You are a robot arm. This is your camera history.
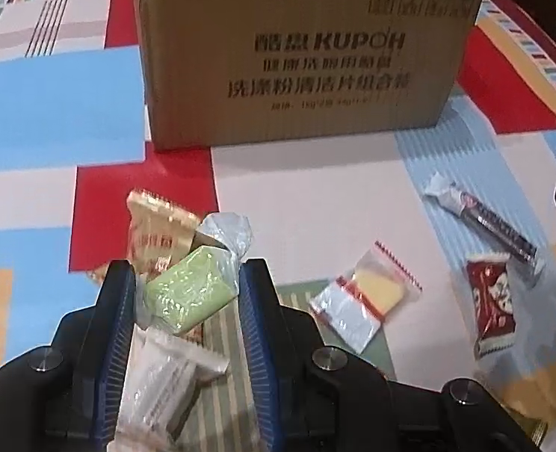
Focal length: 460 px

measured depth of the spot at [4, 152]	11.8 in.
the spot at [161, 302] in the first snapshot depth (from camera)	4.6 in.
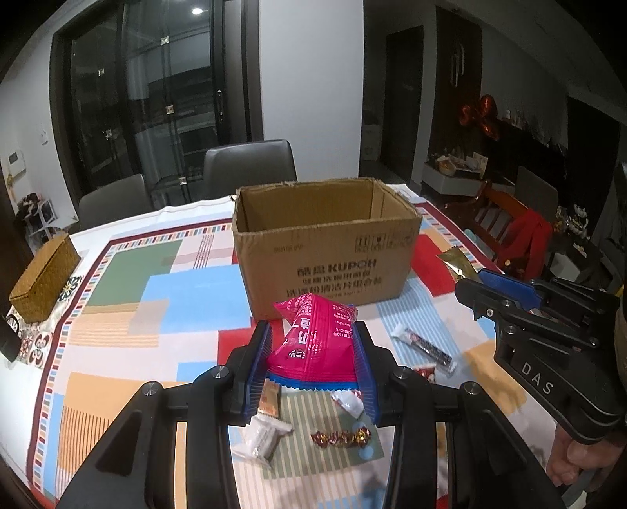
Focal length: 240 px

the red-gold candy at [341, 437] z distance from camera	8.1 in.
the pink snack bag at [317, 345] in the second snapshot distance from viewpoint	4.0 in.
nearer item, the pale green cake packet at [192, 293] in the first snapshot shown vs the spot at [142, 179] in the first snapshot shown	The pale green cake packet at [192, 293] in the first snapshot shown.
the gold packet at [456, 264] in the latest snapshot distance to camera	6.0 in.
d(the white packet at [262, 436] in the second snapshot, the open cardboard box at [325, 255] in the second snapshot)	8.4 in.
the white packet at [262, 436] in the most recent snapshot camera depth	7.8 in.
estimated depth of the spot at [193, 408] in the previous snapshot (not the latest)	8.9 in.
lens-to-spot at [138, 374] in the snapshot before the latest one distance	8.1 in.
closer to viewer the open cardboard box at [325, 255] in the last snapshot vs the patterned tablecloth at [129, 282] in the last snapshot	The open cardboard box.
